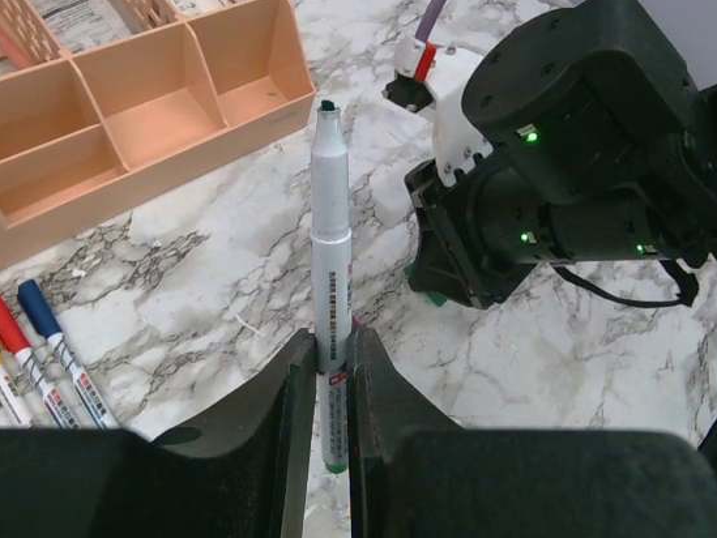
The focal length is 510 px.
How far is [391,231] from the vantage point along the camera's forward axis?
43.0 centimetres

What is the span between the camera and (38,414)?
1.010 feet

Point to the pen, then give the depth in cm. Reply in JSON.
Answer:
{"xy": [331, 217], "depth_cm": 11.5}

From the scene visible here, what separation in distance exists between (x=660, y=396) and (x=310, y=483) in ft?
1.01

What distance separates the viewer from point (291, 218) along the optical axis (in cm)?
41.0

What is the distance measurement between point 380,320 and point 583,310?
189 mm

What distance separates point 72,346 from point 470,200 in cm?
26.9

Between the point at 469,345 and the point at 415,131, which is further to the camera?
the point at 415,131

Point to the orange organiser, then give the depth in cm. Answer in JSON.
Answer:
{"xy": [131, 112], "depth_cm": 38.0}

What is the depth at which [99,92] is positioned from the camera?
1.146ft

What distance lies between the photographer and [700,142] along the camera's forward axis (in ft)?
0.66

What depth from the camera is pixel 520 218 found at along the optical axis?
27.4cm

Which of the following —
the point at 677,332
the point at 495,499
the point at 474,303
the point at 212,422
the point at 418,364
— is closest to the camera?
the point at 495,499

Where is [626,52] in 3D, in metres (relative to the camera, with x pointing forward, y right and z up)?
(0.174, 0.091, 0.074)

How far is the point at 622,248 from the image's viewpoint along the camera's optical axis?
0.779 feet

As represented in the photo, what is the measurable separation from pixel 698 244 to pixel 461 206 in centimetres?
12.1

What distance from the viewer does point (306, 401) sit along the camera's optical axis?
4.49 inches

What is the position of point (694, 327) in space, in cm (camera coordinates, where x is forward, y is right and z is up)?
(47.5, 31.5, -5.4)

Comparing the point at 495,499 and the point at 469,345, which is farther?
the point at 469,345
